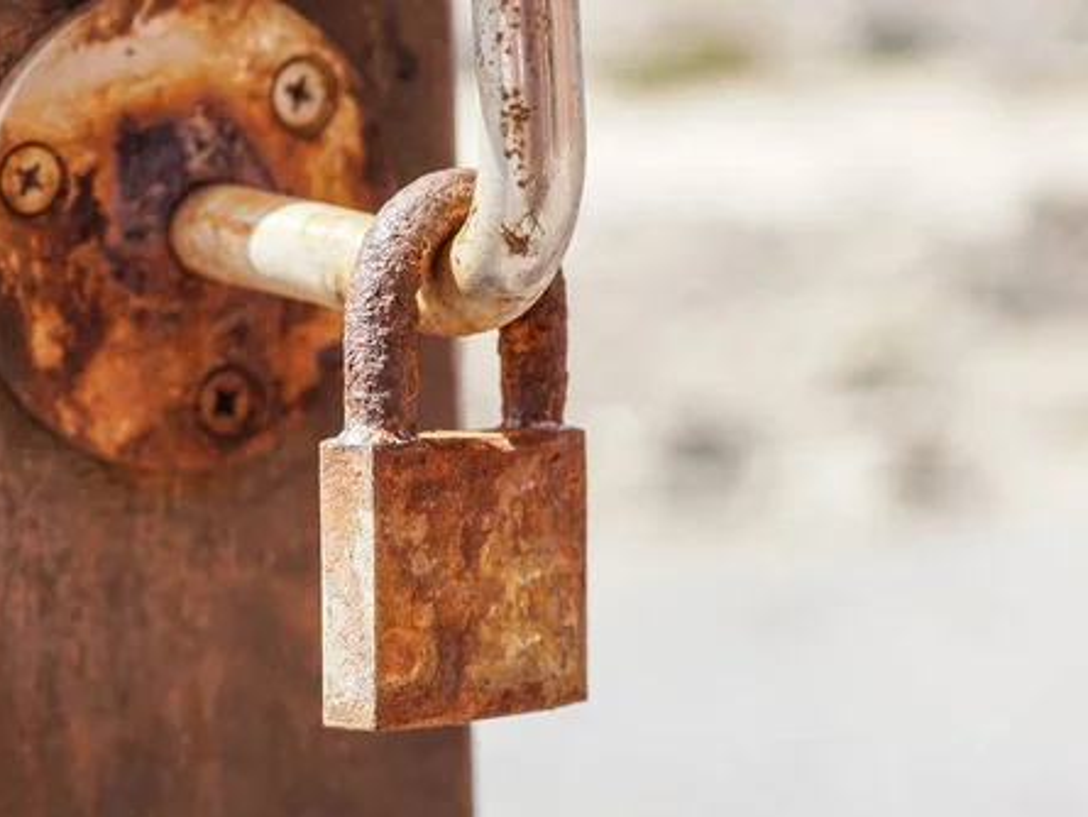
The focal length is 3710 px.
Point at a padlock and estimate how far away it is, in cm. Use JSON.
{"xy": [448, 510], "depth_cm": 49.1}
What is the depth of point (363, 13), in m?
0.562
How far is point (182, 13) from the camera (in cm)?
53.4
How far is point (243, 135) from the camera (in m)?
0.541
